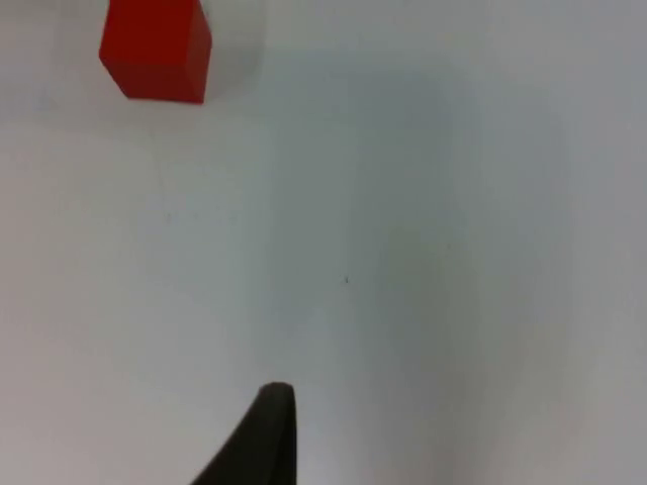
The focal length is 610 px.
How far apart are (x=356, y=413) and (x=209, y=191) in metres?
0.157

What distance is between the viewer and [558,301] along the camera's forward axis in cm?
35.4

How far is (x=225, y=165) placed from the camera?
1.241ft

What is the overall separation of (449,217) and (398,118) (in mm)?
71

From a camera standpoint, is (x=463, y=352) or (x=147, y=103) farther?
(x=147, y=103)

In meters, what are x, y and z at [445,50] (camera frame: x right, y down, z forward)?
(0.078, -0.134, 0.396)

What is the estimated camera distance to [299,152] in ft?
1.246

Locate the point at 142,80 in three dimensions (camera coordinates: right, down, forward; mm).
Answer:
(-104, -104, 359)

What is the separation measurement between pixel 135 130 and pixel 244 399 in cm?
17.9

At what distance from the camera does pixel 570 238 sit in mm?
363

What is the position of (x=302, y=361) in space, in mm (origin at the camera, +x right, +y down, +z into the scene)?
(-11, 57, 348)

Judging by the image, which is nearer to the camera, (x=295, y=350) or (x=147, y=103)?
(x=295, y=350)

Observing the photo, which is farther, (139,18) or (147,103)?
(147,103)

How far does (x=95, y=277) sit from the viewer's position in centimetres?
36.2

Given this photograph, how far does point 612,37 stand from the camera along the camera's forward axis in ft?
1.300

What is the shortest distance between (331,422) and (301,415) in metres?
0.017

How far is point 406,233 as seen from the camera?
0.365 meters

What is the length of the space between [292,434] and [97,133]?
0.332 metres

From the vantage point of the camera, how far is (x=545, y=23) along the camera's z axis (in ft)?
1.311

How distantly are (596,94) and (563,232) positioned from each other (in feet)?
0.310

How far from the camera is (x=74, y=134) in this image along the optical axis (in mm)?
385
